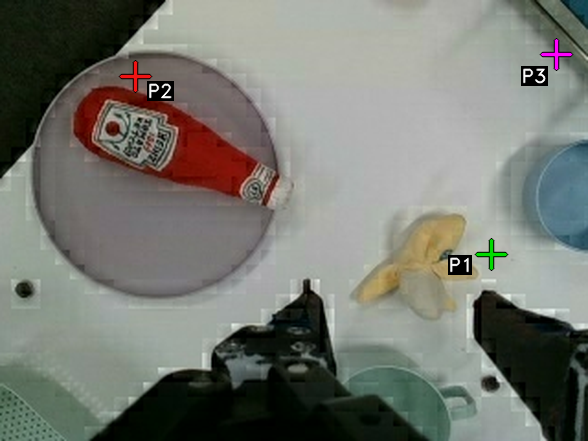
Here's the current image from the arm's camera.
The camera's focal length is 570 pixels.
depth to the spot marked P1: 59 cm
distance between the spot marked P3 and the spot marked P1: 22 cm
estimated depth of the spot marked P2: 56 cm
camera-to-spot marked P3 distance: 59 cm
